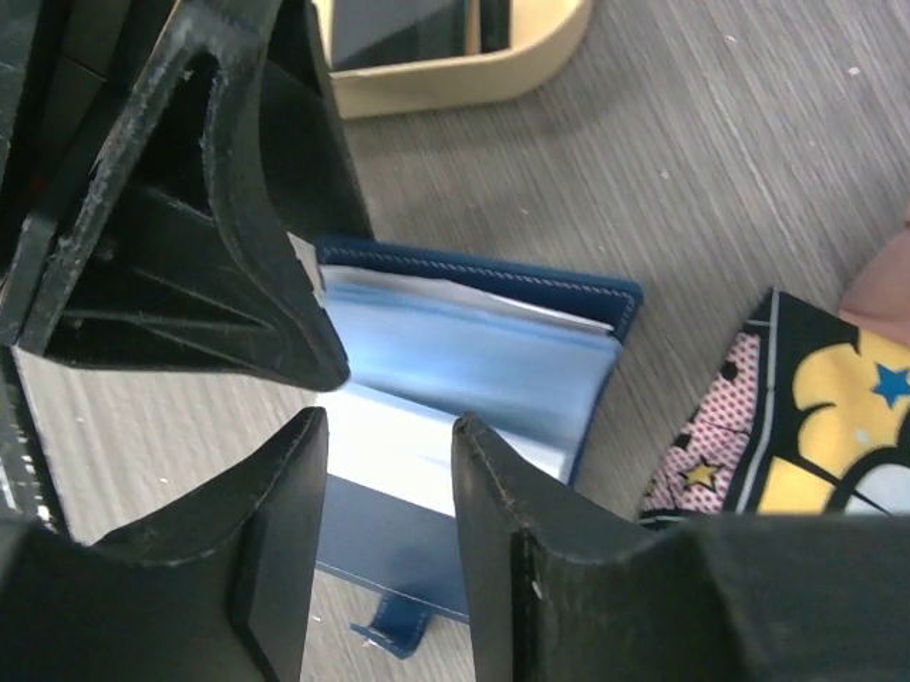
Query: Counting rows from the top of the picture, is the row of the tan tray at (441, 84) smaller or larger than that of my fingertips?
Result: smaller
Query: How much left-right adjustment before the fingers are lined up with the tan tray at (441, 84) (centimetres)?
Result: right by 1.9 cm
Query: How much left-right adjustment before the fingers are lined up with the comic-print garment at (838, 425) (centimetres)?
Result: right by 14.3 cm
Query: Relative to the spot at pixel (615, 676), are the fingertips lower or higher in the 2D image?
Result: higher
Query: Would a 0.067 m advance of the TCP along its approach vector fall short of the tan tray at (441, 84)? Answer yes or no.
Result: yes
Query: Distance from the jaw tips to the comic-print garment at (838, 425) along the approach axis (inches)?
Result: around 0.9 in
